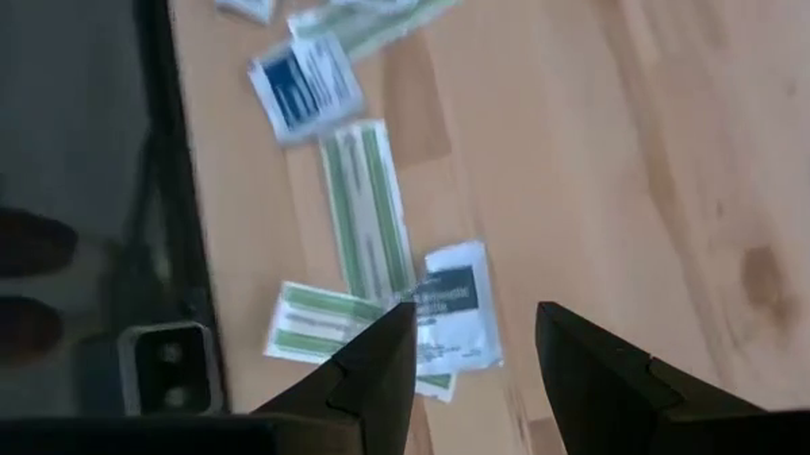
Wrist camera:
### Putting the white square packet @ x=453, y=304 and the blue-marked square @ x=304, y=83 in a lunchbox without changing their sideways order in the image, on which side does the white square packet @ x=453, y=304 end up: left or right?
right

### In a photo editor, should I drag the blue-marked square @ x=304, y=83 left or right to bring it horizontally closer to the white square packet @ x=453, y=304?
right

